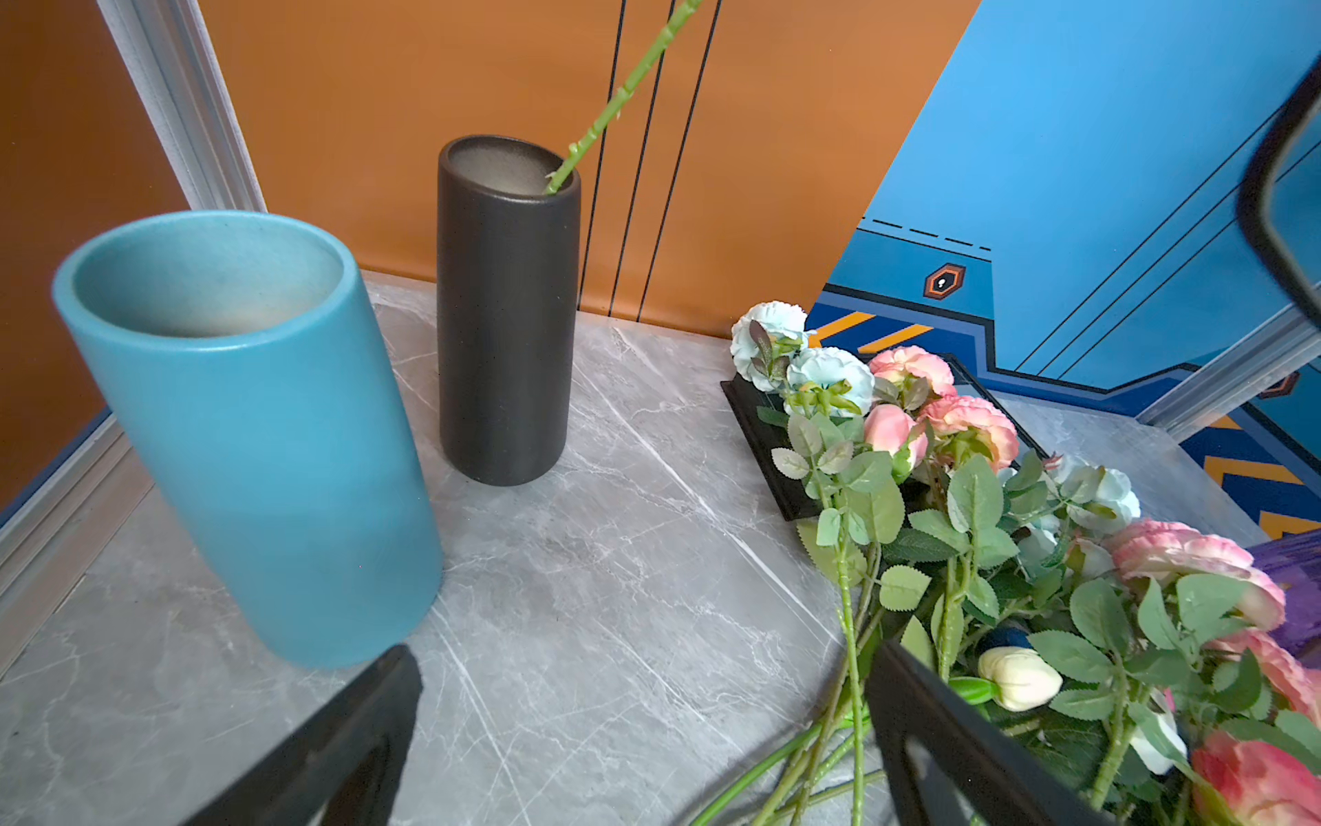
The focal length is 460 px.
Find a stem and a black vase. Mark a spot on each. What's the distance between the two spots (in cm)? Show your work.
Stem: at (781, 752), depth ~ 27.7 cm
Black vase: at (506, 230), depth ~ 22.5 cm
Gap in the image plane ~ 31.2 cm
Depth gap = 27.7 - 22.5 = 5.2 cm
Total distance = sqrt(gap in the image plane**2 + depth gap**2) = sqrt(31.2**2 + 5.2**2) = 31.6 cm
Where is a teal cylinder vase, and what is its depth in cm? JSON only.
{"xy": [217, 314], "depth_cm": 16.7}
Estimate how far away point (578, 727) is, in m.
0.270
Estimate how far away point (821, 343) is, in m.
0.599
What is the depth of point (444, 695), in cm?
26.5
